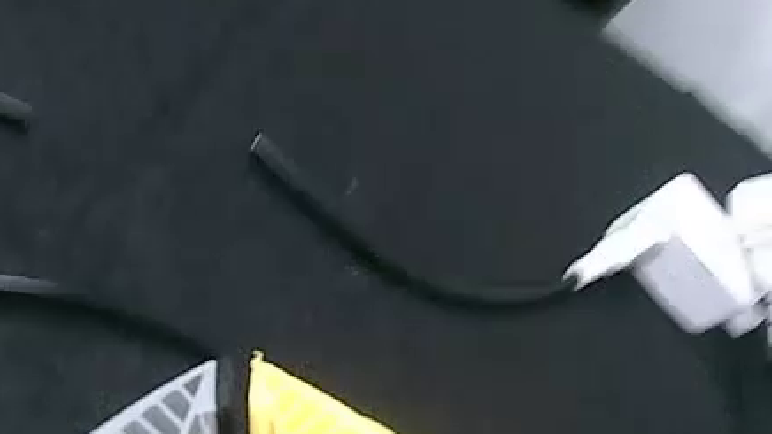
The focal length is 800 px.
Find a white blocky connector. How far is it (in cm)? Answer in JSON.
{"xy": [677, 240], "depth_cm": 27.8}
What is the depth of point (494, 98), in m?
0.314
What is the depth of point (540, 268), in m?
0.272
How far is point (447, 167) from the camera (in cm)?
27.7
